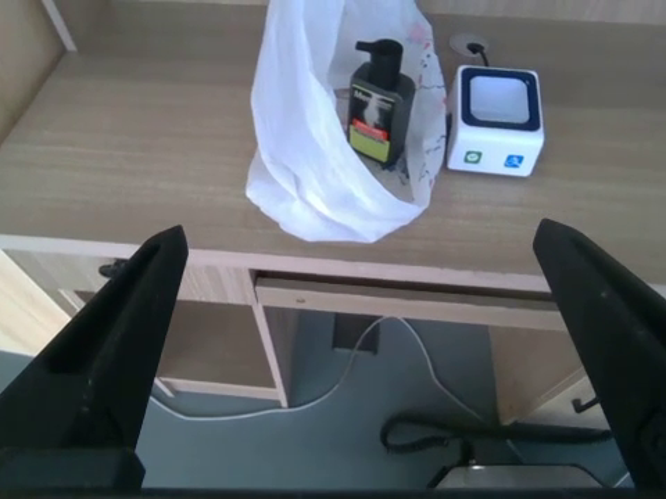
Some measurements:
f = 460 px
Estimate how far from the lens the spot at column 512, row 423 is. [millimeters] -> 1030
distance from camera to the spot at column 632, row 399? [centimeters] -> 9.1
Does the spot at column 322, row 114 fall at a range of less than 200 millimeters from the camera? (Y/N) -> N
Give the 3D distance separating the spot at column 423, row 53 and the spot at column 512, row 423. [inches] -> 33.4
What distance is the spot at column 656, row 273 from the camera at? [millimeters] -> 458
